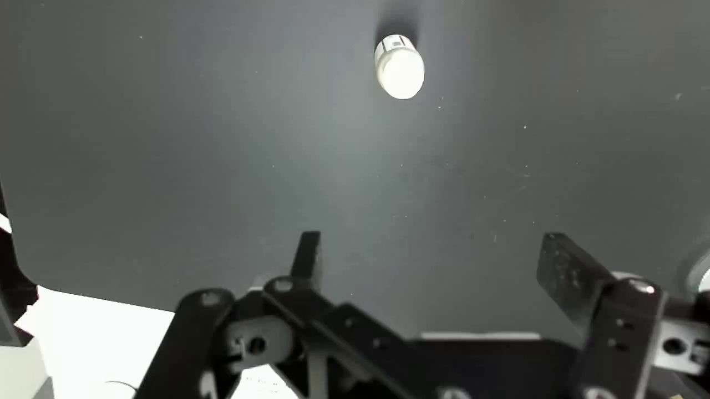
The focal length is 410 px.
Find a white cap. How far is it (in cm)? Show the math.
Position in the image: (397, 59)
Edges: (375, 67), (424, 67)
Size in the image = 424 - 375 = 49 px
Real size ≈ 5.0 cm
Depth = focal length * real size / size in the image = 410 * 5.0 / 49 = 41.8 cm
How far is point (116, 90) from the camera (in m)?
0.522
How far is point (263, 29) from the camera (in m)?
0.482
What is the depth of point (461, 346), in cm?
9.5
